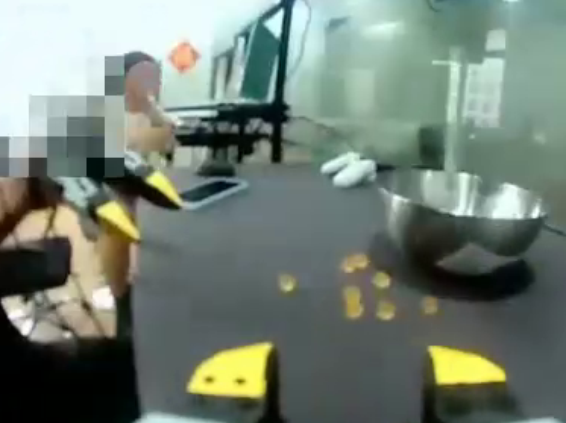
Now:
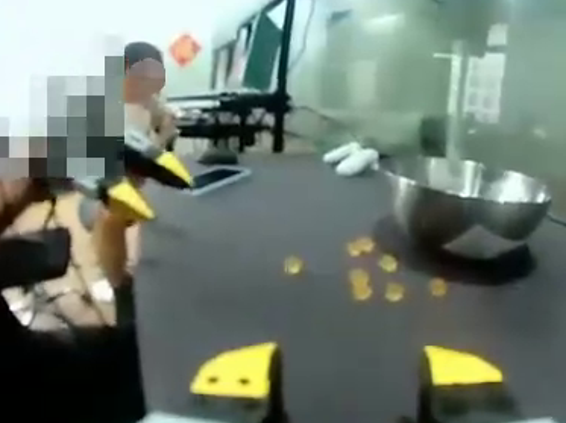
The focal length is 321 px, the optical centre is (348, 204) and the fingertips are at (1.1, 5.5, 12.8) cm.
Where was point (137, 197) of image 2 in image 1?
[125, 219]
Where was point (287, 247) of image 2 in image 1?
[282, 262]
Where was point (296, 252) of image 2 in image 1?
[290, 270]
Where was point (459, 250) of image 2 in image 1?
[452, 267]
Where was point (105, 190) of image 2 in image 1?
[95, 208]
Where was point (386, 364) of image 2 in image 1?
[383, 377]
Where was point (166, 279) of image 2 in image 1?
[160, 294]
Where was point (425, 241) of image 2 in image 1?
[419, 258]
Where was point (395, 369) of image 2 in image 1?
[392, 381]
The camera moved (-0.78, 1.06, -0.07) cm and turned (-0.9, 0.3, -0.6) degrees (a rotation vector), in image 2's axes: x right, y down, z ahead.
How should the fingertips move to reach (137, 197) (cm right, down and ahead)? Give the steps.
Same point in image 1: (125, 219)
Lens distortion: too large to triangulate
Depth ≈ 24.1 cm
Right of the camera ≈ -18.9 cm
Down from the camera ≈ -0.6 cm
Offset = (right, down, depth) − fingertips = (-18.9, -0.6, 24.1) − (1.1, 5.5, 12.8) = (-20.0, -6.1, 11.3) cm
Is that point where the fingertips would close? no
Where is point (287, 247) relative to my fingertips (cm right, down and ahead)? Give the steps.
Same point in image 1: (282, 262)
Lens distortion: small
Without the rotation = (282, 262) rotated by (0.9, -0.3, 0.6) degrees = (280, 256)
Disparity in y = 256 − 247 = 9 px, too small to triangulate
Depth ≈ 32.8 cm
Right of the camera ≈ -6.4 cm
Down from the camera ≈ 4.6 cm
Offset = (right, down, depth) − fingertips = (-6.4, 4.6, 32.8) − (1.1, 5.5, 12.8) = (-7.5, -0.9, 20.0) cm
Is that point where the fingertips would close? no
